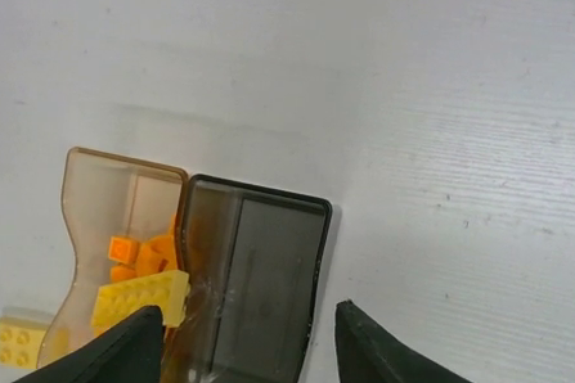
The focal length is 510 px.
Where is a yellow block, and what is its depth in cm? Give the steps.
Pixel: (19, 336)
Opposite edges: (15, 365), (22, 319)
Size in pixels = sqrt((22 - 15)^2 + (365 - 319)^2) = 47 px
Actual size ≈ 3.4 cm
Distance from the camera = focal length * actual size / size in pixels = 510 * 3.4 / 47 = 36.9 cm
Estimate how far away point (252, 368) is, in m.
0.34
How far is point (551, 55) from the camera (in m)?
0.28
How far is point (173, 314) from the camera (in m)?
0.29
